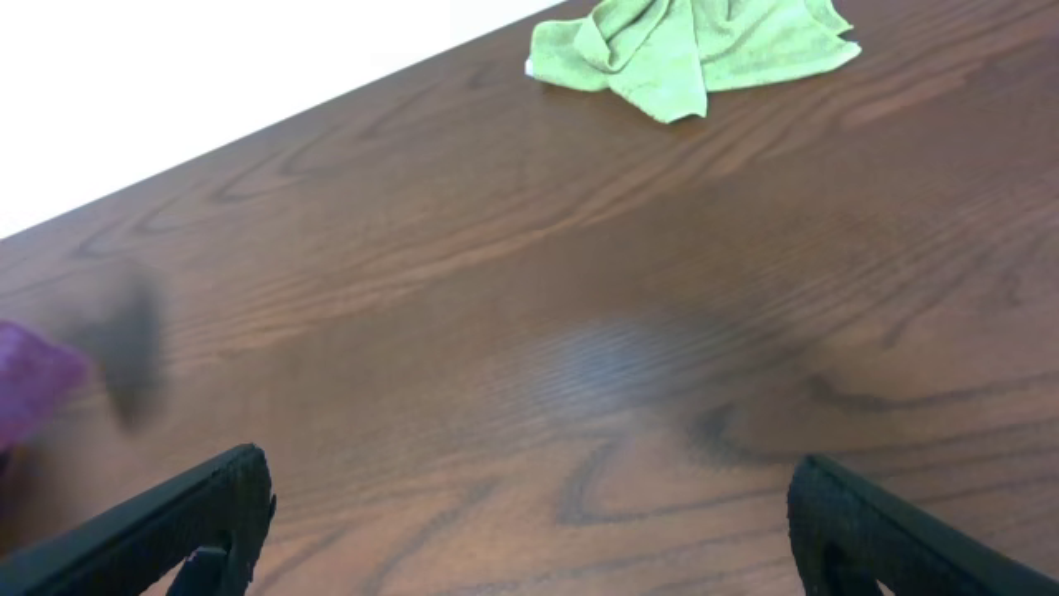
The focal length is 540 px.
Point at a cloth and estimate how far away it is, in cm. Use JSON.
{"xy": [659, 50], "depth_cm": 48.9}
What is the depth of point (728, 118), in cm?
46.7
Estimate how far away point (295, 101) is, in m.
0.68
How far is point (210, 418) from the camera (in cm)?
45.3
